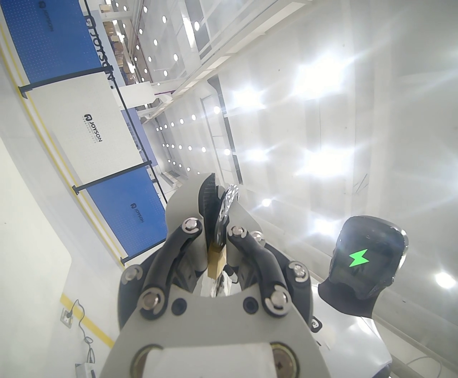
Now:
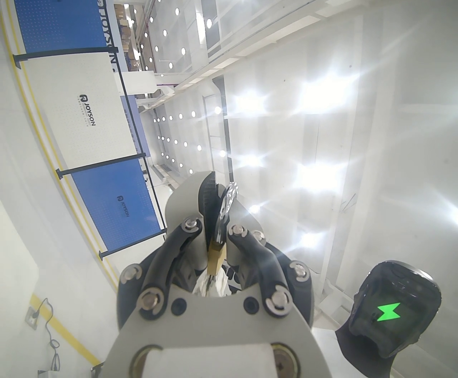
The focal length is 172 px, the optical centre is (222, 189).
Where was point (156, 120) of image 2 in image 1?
[159, 128]
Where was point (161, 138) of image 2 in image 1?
[165, 145]
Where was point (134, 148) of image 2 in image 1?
[140, 157]
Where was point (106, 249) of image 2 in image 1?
[126, 255]
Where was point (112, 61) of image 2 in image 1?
[109, 77]
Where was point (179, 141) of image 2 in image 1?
[183, 145]
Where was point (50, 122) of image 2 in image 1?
[62, 143]
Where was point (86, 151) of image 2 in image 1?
[97, 165]
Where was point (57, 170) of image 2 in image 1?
[73, 187]
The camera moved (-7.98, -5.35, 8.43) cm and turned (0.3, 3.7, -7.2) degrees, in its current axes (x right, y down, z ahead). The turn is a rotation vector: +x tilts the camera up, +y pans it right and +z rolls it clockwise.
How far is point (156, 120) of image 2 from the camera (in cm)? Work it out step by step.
Match in image 1: (159, 128)
Lens distortion: small
Corrected for the turn = (159, 128) rotated by (-0.3, -3.7, 7.2) degrees = (155, 119)
Shift in x = 155 - 156 = -1 px, too small to triangulate
Depth ≈ 928.5 cm
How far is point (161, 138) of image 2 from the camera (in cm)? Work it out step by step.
Match in image 1: (165, 145)
Lens distortion: small
Corrected for the turn = (165, 145) rotated by (-0.3, -3.7, 7.2) degrees = (159, 137)
Shift in x = 159 - 161 = -2 px, too small to triangulate
Depth ≈ 963.2 cm
